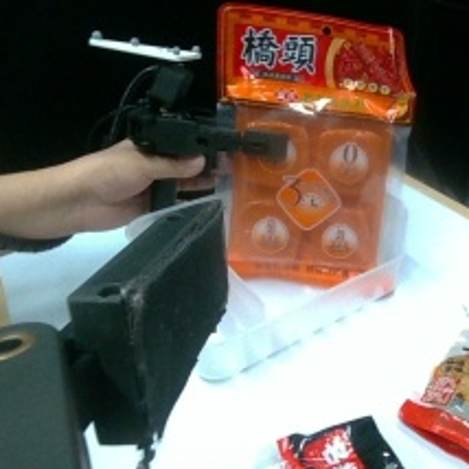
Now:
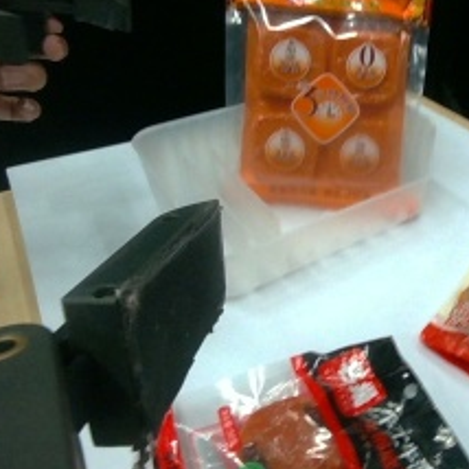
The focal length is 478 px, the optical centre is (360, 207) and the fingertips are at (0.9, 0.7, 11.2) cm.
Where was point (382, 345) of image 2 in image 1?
[363, 424]
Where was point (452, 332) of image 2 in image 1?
[428, 408]
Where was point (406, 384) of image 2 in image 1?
[387, 463]
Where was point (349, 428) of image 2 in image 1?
out of view
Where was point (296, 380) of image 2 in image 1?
[283, 463]
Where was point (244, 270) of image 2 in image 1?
[231, 354]
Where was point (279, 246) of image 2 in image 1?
[264, 329]
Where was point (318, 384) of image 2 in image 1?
[304, 466]
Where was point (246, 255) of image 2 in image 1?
[233, 340]
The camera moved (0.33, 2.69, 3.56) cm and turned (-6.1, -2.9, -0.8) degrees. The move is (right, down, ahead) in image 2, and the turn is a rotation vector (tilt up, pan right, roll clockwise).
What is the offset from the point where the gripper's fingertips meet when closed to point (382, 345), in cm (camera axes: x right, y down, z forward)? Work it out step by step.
Match in image 1: (363, 424)
Lens distortion: small, but the shift is too small to rely on once the turn is undone
Estimated depth ≈ 31.5 cm
Right of the camera = (x - centre x) · depth / focal length = (382 - 360) · 31.5 / 478 = 1.4 cm
Down from the camera = (y - centre y) · depth / focal length = (345 - 207) · 31.5 / 478 = 9.1 cm
Offset = (right, down, depth) - fingertips = (1.4, 9.1, 31.5) - (0.9, 0.7, 11.2) = (0.5, 8.4, 20.3) cm
Between the fingers? no
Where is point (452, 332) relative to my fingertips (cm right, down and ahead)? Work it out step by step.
Match in image 1: (428, 408)
Lens distortion: small, but the shift is too small to rely on once the turn is undone
Estimated depth ≈ 33.5 cm
Right of the camera = (x - centre x) · depth / focal length = (452 - 360) · 33.5 / 478 = 6.4 cm
Down from the camera = (y - centre y) · depth / focal length = (332 - 207) · 33.5 / 478 = 8.8 cm
Offset = (right, down, depth) - fingertips = (6.4, 8.8, 33.5) - (0.9, 0.7, 11.2) = (5.5, 8.1, 22.3) cm
Between the fingers? no
